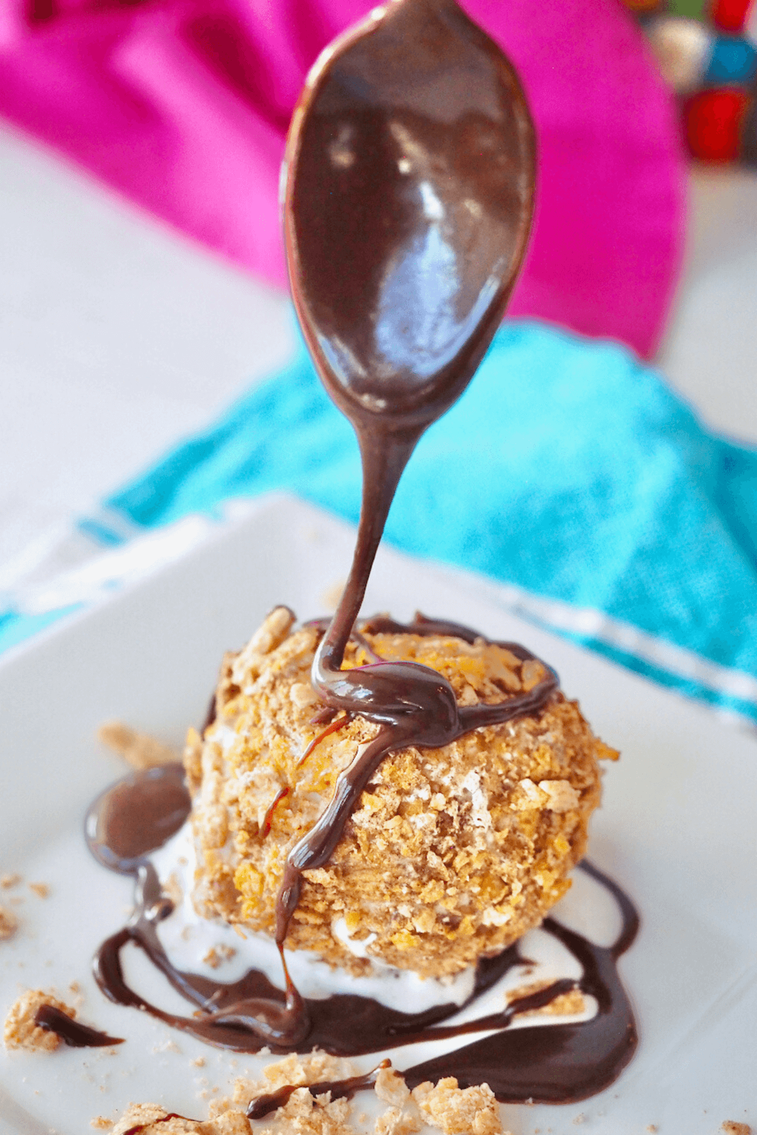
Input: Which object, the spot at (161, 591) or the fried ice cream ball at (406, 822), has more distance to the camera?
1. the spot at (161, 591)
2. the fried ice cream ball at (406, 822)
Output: 1
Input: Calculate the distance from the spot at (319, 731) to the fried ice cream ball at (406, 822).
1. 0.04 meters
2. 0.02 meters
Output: 2
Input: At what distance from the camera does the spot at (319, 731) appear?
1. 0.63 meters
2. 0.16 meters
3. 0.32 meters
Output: 3
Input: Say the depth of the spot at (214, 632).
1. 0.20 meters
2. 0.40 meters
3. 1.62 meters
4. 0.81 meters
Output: 2
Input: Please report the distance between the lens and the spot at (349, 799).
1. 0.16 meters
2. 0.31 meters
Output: 2
